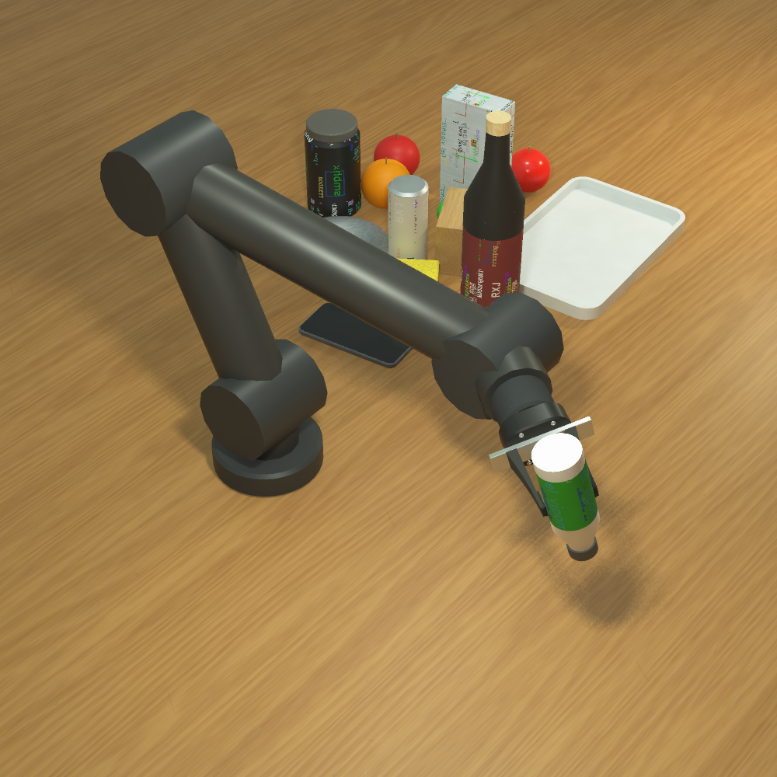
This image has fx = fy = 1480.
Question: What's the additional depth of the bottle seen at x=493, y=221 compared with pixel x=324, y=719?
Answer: approx. 0.35 m

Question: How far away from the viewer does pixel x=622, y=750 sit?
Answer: approx. 1.43 m

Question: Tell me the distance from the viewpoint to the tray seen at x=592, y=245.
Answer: approx. 2.07 m

